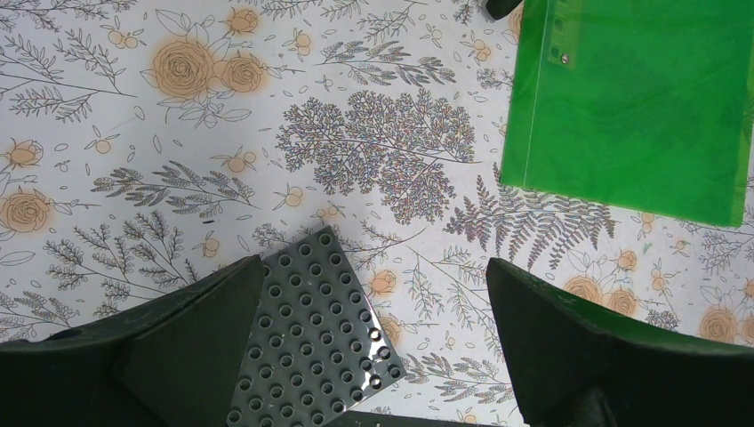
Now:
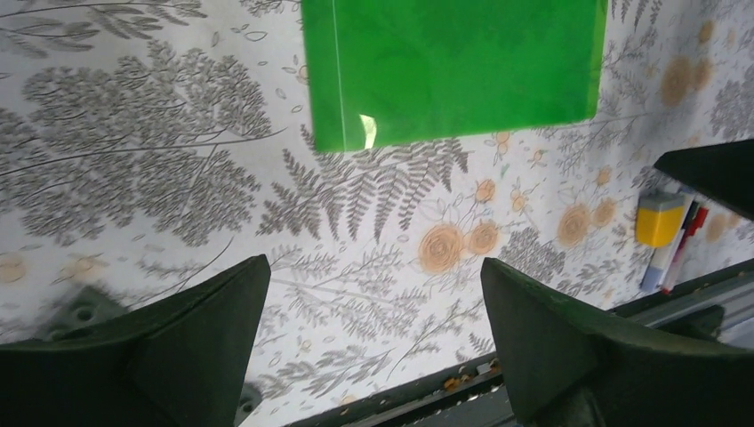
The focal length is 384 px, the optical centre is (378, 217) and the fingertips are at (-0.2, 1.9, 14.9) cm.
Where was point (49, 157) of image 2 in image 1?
[344, 137]
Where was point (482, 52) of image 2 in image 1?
[636, 147]
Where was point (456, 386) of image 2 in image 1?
out of view
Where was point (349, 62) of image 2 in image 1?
[536, 129]
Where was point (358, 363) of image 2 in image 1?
[488, 383]
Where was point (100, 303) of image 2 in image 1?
[333, 238]
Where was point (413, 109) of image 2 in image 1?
[575, 174]
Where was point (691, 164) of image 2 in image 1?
out of view
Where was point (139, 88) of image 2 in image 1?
[405, 112]
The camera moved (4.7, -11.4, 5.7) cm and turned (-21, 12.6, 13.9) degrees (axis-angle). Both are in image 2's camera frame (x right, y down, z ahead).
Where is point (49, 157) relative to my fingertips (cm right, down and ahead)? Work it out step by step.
In image 1: (344, 137)
Lens distortion: small
With the camera's turn undone = (344, 137) rotated by (21, -12.6, -13.9) degrees = (200, -13)
Parallax in y = -13 - 157 = -170 px
Pixels from centre = -13 - 217 = -230 px
Depth = (focal length * move down - pixels from centre * move ahead) / parallax = (384 * (-11.4) - (-230) * 5.7) / (-170) = (-4377.6 - (-1311)) / (-170) = -3066.6 / (-170) = 18.0 cm
Right of the camera ~ -15.7 cm
Down from the camera ~ -2.9 cm
From the fingertips = (right, down, depth) - fingertips = (-15.7, -2.9, 18.0) - (-0.2, 1.9, 14.9) = (-15.5, -4.8, 3.1) cm
Between the fingers? no
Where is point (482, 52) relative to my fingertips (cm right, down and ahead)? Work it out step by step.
In image 1: (636, 147)
Lens distortion: small
With the camera's turn undone = (636, 147) rotated by (21, -12.6, -13.9) degrees = (517, -54)
Parallax in y = -54 - 52 = -106 px
Pixels from centre = -54 - 217 = -271 px
Depth = (focal length * move down - pixels from centre * move ahead) / parallax = (384 * (-11.4) - (-271) * 5.7) / (-106) = (-4377.6 - (-1544.7)) / (-106) = -2832.9 / (-106) = 26.7 cm
Right of the camera ~ 7.3 cm
Down from the camera ~ -11.7 cm
From the fingertips = (right, down, depth) - fingertips = (7.3, -11.7, 26.7) - (-0.2, 1.9, 14.9) = (7.5, -13.6, 11.8) cm
Between the fingers? no
